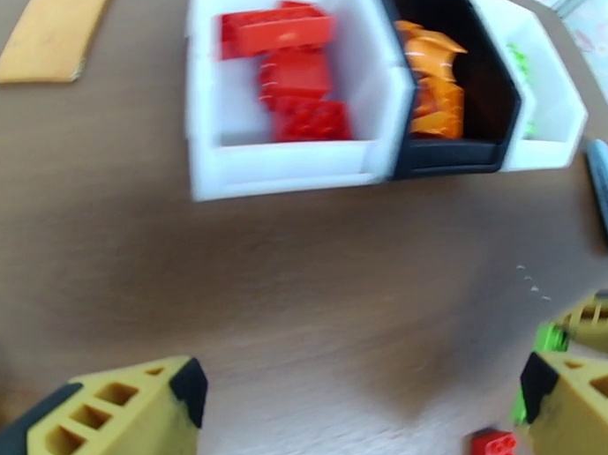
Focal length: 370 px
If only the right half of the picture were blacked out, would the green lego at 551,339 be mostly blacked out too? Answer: yes
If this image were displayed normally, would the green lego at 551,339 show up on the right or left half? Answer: right
